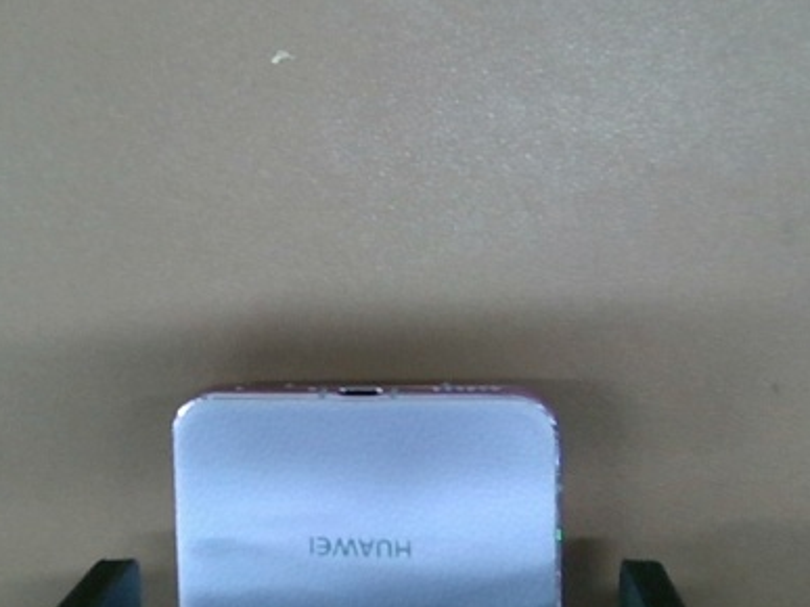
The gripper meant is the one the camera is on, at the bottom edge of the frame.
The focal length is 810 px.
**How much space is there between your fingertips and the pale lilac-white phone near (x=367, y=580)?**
The gap is 0.012 m.

